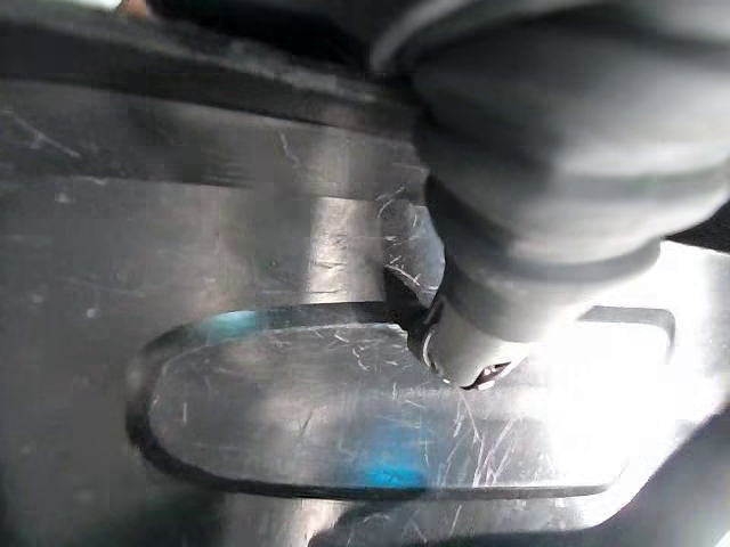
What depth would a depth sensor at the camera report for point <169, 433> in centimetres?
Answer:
9.7 cm
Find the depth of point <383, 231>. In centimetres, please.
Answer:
9.5 cm
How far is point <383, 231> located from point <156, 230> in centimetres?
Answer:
5.7 cm
